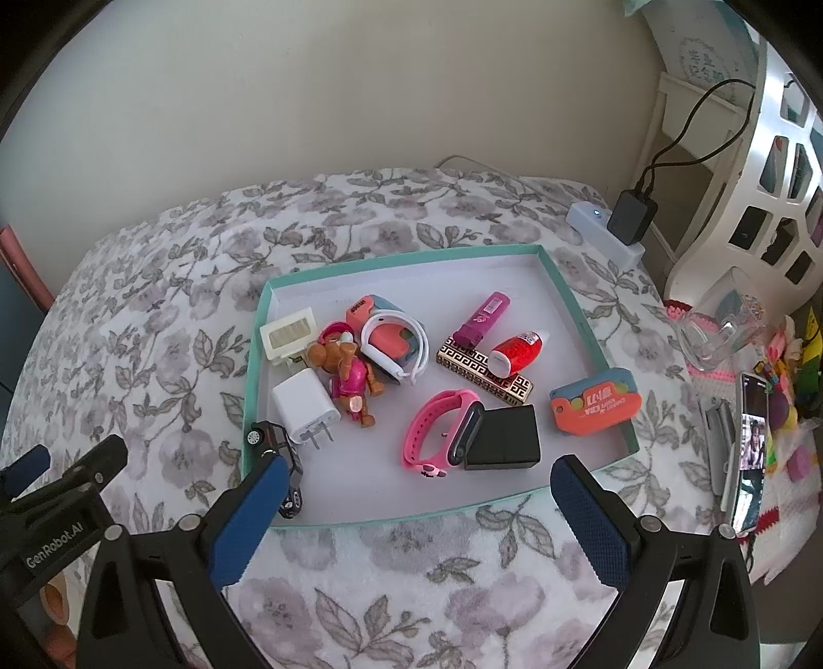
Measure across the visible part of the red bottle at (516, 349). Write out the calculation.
Physical size ≈ 2.6 cm
Opposite edges: (508, 338), (528, 365)
Apparent size = √((528 − 508)² + (365 − 338)²) = 34 px
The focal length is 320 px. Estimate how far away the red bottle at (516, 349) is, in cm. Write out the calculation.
Depth = focal length × physical size ÷ apparent size = 320 × 2.6 ÷ 34 = 24.5 cm
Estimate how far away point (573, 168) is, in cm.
44.8
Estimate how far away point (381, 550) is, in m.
0.193
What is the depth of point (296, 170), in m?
0.475
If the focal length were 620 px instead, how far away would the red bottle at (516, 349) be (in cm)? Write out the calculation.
Depth = focal length × physical size ÷ apparent size = 620 × 2.6 ÷ 34 = 47.4 cm
